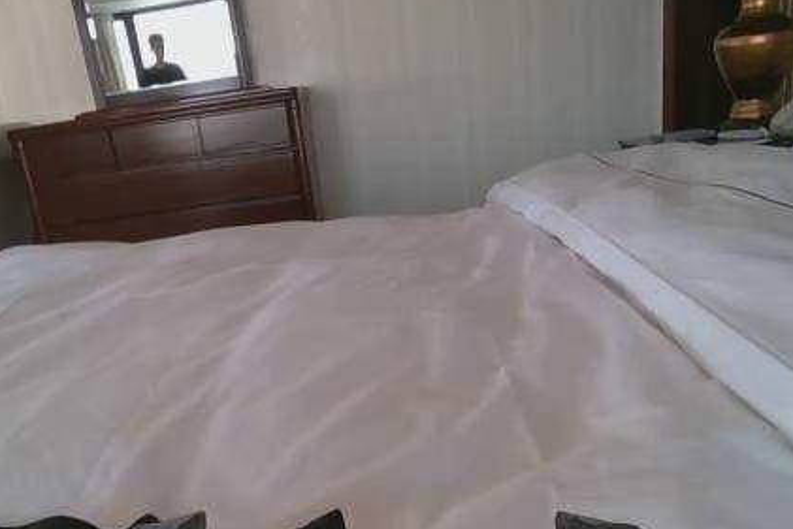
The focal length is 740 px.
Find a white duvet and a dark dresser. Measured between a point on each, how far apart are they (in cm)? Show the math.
White duvet: pixel (441, 379), depth ~ 62.1 cm
Dark dresser: pixel (153, 172), depth ~ 290.0 cm
Difference in the image plane ~ 112.6 cm
Depth difference = 290.0 - 62.1 = 227.9 cm
Distance = sqrt(difference in the image plane**2 + depth difference**2) = sqrt(112.6**2 + 227.9**2) = 254.2 cm
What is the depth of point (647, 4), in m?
3.064
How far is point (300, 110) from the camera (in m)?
2.873
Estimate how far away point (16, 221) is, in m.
3.150
